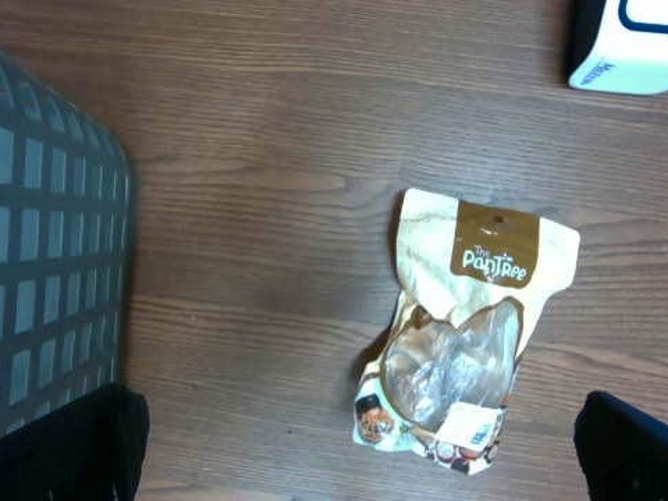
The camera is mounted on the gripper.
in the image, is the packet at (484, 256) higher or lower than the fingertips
higher
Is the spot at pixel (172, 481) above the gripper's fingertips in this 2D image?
no
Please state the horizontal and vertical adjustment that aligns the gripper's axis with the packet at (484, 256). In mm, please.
right: 100 millimeters / down: 87 millimeters
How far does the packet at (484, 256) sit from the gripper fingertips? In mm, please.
278 millimeters
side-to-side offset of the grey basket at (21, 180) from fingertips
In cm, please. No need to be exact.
left: 17 centimeters
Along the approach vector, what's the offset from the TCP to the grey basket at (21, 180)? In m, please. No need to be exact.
0.14 meters
